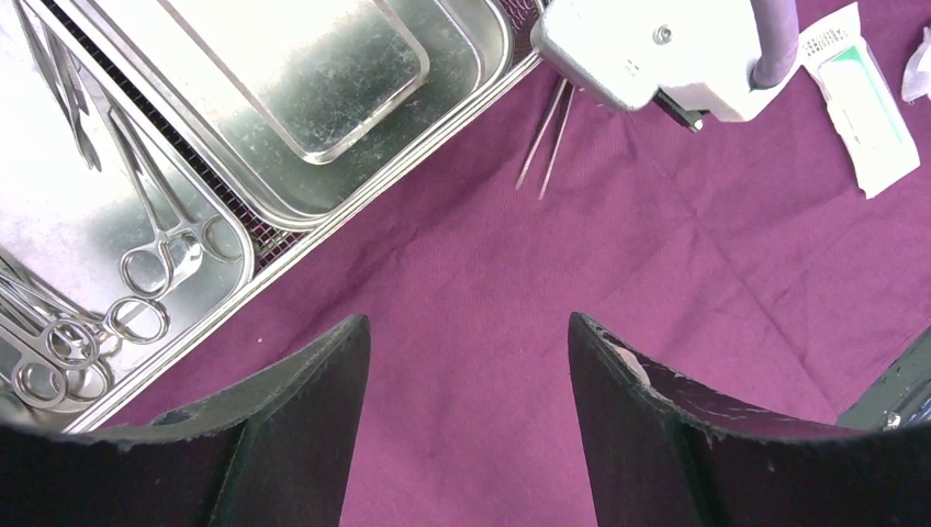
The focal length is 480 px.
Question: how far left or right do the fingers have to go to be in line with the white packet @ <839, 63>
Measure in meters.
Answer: Roughly 0.257m right for the white packet @ <839, 63>.

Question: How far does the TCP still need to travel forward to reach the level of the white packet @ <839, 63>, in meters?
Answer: 0.233m in the pointing direction.

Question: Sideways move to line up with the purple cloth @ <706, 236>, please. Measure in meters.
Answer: About 0.160m right, I think.

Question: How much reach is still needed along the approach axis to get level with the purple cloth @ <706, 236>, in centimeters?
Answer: That'd be 13.5cm.

